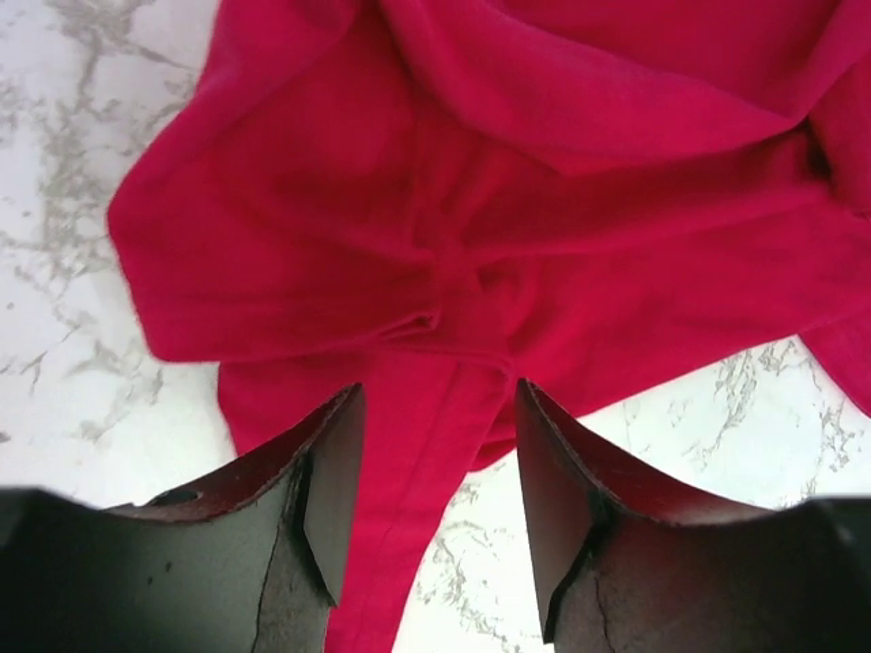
[request] Measure how far the crimson cloth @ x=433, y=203 is from the gripper's fingertips. A rough figure will do.
[reply] 7 cm.
